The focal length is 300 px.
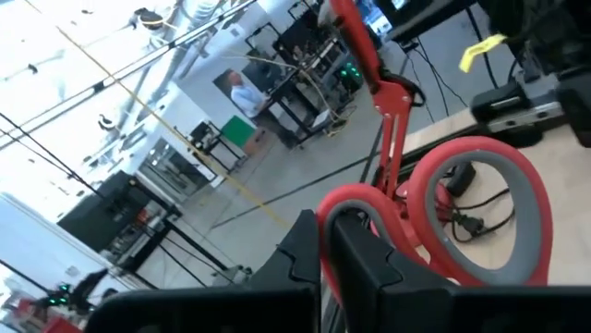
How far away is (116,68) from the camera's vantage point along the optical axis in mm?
4090

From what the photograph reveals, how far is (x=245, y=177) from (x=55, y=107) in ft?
8.716

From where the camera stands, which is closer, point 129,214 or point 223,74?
point 129,214

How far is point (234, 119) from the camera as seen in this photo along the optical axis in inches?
196.89

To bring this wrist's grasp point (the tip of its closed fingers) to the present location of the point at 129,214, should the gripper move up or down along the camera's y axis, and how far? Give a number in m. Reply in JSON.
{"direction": "down", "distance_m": 0.330}

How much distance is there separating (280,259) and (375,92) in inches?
11.33

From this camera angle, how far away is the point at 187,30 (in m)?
4.669

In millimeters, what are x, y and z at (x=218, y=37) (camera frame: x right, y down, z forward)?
(-1301, -2159, 4870)

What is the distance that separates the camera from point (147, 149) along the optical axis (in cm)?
443.5

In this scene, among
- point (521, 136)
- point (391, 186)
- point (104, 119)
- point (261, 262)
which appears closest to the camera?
point (521, 136)

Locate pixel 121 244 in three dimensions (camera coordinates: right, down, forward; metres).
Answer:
(-1.369, 0.582, 2.301)

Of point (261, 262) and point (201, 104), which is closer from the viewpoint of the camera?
point (261, 262)

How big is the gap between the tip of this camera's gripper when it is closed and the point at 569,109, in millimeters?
208

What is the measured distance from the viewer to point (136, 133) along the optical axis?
435.4cm

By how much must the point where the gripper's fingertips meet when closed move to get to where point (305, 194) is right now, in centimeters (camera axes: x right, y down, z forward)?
(7.2, 26.3, 325.6)

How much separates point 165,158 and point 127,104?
937 mm

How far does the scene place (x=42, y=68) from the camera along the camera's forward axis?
3466mm

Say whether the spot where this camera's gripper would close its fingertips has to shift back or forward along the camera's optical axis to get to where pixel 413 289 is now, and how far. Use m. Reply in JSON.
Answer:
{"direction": "back", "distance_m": 0.053}

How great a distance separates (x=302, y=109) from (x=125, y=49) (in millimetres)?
2639

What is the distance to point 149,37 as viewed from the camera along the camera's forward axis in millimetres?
4285

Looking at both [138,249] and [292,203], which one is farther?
[292,203]

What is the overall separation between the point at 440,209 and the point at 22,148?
4667mm

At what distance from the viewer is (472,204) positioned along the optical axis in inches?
17.72

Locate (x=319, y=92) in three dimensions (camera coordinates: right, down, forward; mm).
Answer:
(337, -1179, 4556)

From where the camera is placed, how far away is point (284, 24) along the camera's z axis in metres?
4.911

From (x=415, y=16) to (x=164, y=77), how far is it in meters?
4.453

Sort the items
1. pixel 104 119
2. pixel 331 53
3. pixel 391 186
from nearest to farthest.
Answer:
pixel 391 186
pixel 104 119
pixel 331 53
